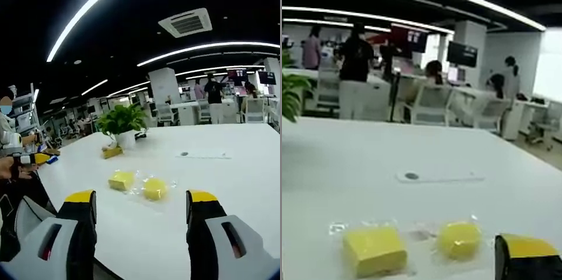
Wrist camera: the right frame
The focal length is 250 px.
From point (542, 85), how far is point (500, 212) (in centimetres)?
570.6

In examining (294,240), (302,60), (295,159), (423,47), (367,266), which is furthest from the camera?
(302,60)

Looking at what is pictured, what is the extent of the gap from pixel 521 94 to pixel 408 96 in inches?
110.26

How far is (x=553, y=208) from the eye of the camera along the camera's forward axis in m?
0.64

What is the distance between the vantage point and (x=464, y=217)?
556 mm

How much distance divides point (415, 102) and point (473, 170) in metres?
2.13

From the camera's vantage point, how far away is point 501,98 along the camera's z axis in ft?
10.21

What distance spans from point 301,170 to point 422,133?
0.66m

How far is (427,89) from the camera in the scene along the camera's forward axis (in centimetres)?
288.8

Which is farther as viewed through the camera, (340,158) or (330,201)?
(340,158)

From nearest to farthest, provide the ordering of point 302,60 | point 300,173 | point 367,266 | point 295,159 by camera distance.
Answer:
point 367,266, point 300,173, point 295,159, point 302,60

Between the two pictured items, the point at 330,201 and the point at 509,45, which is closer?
the point at 330,201

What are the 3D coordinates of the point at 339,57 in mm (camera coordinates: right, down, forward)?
(-1106, -1124, 3109)

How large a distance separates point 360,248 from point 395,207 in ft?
0.67

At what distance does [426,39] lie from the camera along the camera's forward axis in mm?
3604

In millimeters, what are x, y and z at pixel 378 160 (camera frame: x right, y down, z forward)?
(-139, 66, 783)

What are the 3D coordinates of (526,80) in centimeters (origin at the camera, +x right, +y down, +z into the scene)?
(268.0, -145.1, 583.1)

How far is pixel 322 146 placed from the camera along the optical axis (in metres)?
0.80

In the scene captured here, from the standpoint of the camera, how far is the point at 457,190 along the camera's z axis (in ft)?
2.24

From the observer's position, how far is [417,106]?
9.549ft

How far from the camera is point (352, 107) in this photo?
301.5 cm

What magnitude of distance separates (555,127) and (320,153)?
4.80 metres

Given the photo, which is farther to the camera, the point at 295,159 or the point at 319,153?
the point at 319,153
